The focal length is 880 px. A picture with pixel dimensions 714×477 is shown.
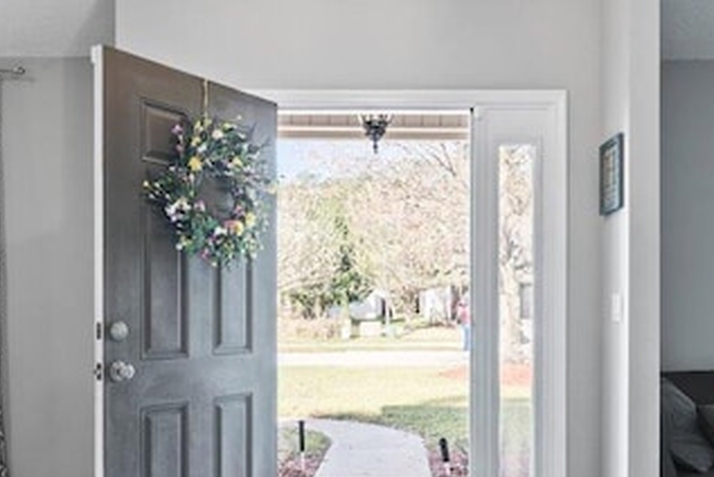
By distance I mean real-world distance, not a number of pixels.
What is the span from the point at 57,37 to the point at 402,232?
4192 millimetres

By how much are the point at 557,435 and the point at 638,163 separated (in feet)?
4.36

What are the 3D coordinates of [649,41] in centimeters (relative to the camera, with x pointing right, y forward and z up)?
(125, 381, 83)

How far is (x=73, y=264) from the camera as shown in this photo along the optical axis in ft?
16.7

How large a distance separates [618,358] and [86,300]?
2.95 m

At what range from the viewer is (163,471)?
3.48m

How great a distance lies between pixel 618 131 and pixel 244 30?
1.82 meters

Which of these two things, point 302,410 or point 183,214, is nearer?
point 183,214

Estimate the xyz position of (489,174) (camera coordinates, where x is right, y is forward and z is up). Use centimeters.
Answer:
(64, 426, 30)

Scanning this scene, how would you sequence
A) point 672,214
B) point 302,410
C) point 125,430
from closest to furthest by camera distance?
point 125,430, point 672,214, point 302,410

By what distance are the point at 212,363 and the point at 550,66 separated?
2129 millimetres

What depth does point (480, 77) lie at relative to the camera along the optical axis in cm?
431

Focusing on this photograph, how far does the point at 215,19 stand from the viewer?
14.3ft

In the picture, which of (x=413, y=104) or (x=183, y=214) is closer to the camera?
(x=183, y=214)

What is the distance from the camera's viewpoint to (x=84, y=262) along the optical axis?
16.6 feet

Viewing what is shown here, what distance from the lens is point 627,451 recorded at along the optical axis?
3657 millimetres

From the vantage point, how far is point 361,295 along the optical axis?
28.5ft

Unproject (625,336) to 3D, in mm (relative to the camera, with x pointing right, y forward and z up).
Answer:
(1149, 3719, -421)

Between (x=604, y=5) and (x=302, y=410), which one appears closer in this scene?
(x=604, y=5)

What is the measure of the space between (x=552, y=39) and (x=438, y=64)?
56 cm

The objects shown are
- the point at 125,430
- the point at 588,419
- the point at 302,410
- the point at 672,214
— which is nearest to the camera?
the point at 125,430

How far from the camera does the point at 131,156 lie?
345 centimetres

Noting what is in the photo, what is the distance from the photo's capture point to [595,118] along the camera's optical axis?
4.24 metres
